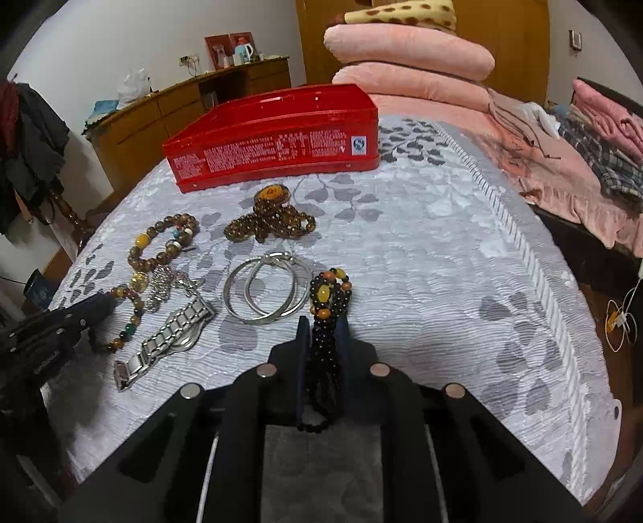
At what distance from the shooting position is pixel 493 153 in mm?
570

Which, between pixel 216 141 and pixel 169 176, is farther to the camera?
pixel 169 176

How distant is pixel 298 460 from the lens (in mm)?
87

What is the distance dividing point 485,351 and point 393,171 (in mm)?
201

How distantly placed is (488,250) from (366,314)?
11.3cm

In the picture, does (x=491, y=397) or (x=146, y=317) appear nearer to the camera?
(x=491, y=397)

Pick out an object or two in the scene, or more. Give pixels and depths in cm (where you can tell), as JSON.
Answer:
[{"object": "bead string", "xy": [328, 322]}, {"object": "tin", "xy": [277, 141], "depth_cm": 22.3}, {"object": "watch", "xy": [169, 342], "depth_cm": 12.7}, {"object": "chain", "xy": [161, 286]}, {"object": "bead bracelet", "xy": [161, 241]}, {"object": "bed", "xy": [462, 250], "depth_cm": 16.3}]

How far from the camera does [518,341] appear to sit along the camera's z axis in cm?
10.8

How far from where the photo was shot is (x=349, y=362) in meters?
0.081

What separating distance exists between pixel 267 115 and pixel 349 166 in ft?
0.853

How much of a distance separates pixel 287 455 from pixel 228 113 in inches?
19.48

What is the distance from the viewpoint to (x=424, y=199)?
0.206m

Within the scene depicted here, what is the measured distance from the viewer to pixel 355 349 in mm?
90

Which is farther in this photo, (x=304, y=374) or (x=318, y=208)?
(x=318, y=208)

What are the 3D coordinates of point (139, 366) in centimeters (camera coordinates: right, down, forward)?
(-11.8, 6.5, 11.6)

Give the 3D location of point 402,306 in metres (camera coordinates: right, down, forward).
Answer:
(0.047, 0.025, 0.140)

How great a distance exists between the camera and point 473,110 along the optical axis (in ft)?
2.141

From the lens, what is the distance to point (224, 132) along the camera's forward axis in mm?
213
